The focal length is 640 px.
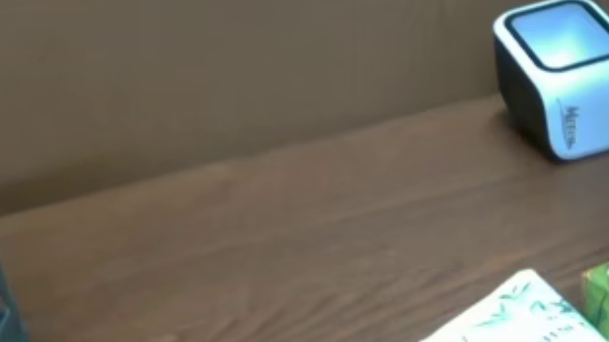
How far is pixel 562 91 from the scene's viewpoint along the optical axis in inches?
17.98

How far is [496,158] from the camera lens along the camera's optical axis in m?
0.507

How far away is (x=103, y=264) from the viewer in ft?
1.658

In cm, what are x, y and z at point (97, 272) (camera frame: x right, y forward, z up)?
(-16.0, 49.8, -7.9)

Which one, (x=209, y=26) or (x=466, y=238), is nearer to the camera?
(x=466, y=238)

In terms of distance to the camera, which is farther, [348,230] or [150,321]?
[348,230]

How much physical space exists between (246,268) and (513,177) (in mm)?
209

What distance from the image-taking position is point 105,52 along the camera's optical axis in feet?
1.987

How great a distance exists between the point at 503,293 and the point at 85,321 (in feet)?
0.923

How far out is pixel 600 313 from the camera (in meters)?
0.292

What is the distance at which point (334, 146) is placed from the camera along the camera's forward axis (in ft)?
1.973

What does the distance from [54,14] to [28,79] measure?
0.223 ft

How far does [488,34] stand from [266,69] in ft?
0.700

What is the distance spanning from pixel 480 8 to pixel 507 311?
0.366 metres

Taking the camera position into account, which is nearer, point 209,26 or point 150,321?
point 150,321

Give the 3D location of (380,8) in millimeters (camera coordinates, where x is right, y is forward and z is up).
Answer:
(70, 595, 148)

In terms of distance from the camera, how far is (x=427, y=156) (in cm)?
54.0

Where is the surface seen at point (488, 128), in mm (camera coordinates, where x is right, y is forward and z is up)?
(162, 559, 37)

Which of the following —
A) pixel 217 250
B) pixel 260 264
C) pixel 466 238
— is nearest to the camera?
pixel 466 238

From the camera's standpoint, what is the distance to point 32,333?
17.44 inches

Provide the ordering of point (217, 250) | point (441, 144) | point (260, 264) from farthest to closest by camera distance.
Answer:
point (441, 144), point (217, 250), point (260, 264)

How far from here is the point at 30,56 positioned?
606 millimetres

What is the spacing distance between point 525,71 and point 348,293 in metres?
0.219
